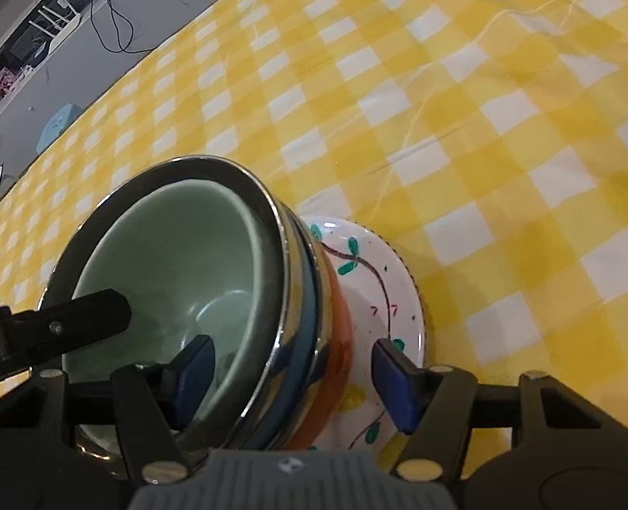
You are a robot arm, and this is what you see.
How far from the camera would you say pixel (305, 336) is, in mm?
110 millimeters

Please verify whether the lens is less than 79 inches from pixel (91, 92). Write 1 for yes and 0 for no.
1

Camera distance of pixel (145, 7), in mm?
1379 millimeters

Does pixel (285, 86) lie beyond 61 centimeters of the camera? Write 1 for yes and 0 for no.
0

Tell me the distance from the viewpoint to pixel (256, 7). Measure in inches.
16.7 inches

